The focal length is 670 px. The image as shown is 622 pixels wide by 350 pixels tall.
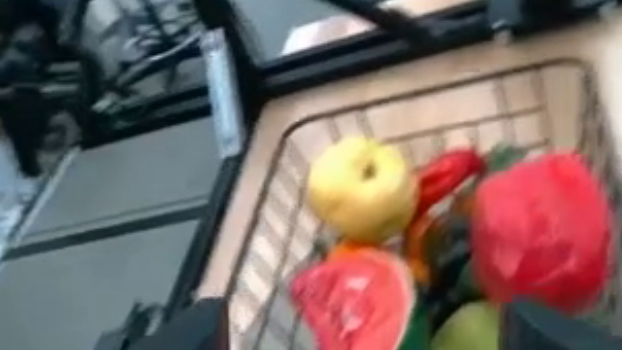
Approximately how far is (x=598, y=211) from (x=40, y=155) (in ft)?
2.201

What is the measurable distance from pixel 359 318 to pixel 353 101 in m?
0.449

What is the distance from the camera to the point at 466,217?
433 millimetres

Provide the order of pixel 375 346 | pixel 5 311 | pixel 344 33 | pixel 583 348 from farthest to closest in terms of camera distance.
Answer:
pixel 5 311, pixel 344 33, pixel 375 346, pixel 583 348

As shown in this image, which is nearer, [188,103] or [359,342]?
[359,342]

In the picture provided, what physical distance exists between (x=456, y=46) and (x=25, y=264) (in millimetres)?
2455

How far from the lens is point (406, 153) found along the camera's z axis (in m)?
0.663

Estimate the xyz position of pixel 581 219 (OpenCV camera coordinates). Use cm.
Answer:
(13.4, 2.2, 32.6)

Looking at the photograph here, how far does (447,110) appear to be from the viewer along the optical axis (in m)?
0.698

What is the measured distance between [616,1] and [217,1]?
448 mm

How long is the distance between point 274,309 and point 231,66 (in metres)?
0.381

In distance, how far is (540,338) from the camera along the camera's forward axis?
3.56 inches

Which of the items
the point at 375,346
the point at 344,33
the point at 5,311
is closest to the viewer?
the point at 375,346

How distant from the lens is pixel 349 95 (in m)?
0.799

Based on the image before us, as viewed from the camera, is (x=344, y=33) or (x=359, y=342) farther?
(x=344, y=33)

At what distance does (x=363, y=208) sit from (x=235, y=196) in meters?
0.311

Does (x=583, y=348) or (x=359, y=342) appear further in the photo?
(x=359, y=342)

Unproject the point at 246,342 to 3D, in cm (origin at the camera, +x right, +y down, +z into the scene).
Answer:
(-5.4, 14.0, 53.9)

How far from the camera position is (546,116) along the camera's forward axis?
617 mm

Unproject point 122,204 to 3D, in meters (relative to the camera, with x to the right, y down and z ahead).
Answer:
(-0.801, 0.129, 2.776)

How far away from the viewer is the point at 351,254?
16.77 inches

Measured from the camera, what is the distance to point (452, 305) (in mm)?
410

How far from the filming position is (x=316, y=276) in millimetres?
430
